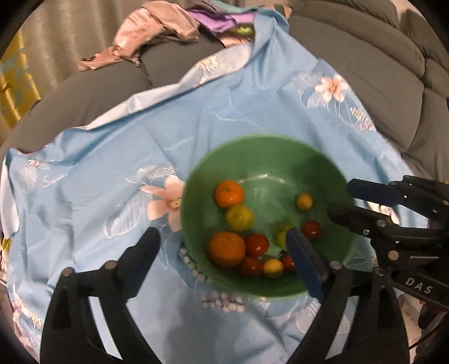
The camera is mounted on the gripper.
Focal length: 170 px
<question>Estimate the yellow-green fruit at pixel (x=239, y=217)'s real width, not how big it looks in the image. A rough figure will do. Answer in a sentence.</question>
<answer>The yellow-green fruit at pixel (x=239, y=217) is roughly 4 cm across.</answer>
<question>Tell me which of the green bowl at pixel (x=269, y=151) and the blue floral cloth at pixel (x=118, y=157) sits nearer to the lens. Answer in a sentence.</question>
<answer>Of the green bowl at pixel (x=269, y=151) and the blue floral cloth at pixel (x=118, y=157), nearest the camera position is the green bowl.</answer>
